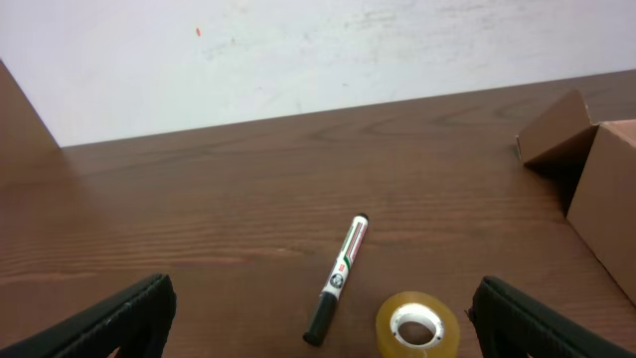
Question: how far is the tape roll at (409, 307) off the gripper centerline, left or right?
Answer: 66 millimetres to the right

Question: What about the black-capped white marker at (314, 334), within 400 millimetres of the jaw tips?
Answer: Yes

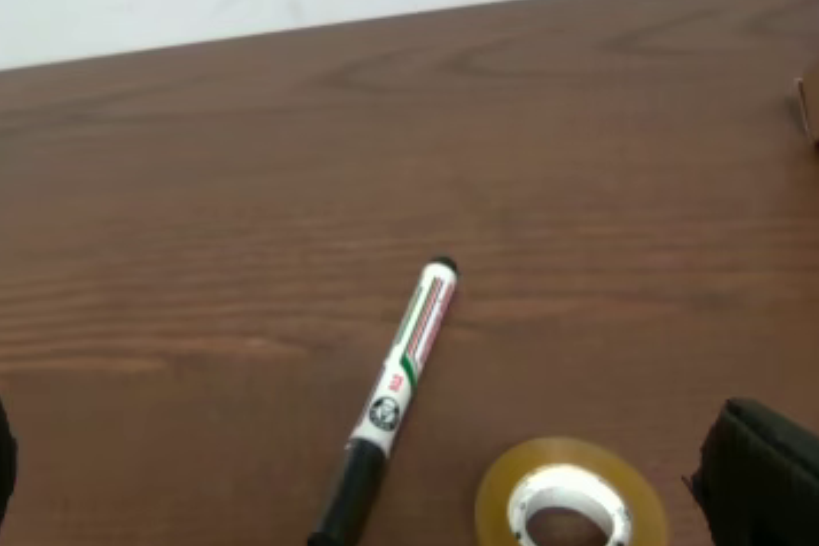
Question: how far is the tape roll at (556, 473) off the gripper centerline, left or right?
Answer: 66 millimetres to the right

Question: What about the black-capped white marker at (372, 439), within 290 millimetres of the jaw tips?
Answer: Yes

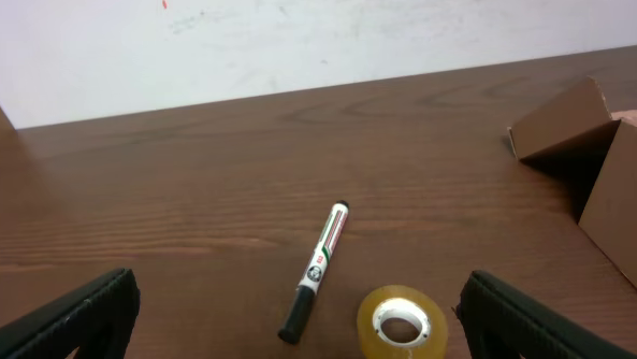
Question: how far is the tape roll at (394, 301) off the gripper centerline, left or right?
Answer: 67 millimetres to the right

